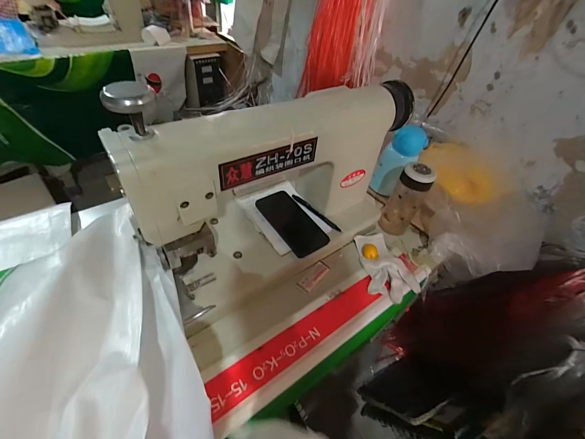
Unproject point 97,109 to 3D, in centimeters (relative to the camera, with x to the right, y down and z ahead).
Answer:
(-97.4, -54.9, 141.7)

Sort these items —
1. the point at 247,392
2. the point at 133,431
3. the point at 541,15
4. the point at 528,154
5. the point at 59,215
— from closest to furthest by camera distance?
the point at 133,431
the point at 247,392
the point at 59,215
the point at 541,15
the point at 528,154

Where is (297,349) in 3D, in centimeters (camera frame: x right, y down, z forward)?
(0.9, 21.5, 46.9)

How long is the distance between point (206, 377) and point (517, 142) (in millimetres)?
955

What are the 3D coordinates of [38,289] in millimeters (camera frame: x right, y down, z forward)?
(-292, 80, 327)

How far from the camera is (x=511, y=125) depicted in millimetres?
787

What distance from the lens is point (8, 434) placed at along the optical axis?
231 mm

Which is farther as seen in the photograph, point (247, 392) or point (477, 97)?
point (477, 97)

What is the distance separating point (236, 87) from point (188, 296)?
5.207 feet

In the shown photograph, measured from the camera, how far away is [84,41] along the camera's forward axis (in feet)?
4.540

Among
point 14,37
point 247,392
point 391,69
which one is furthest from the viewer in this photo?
point 14,37

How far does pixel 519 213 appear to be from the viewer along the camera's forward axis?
2.672ft

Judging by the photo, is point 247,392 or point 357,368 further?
point 357,368

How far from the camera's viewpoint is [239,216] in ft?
1.937

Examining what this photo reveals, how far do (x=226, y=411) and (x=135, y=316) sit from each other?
0.607 ft

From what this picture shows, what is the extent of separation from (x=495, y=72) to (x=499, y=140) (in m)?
0.187

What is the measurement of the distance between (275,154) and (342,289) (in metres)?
0.297

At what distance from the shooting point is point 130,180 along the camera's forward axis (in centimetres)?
30.9

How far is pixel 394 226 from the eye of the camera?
2.152ft

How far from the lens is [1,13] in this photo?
5.835 ft

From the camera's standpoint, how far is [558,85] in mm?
679

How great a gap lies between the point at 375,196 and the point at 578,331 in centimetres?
53.0
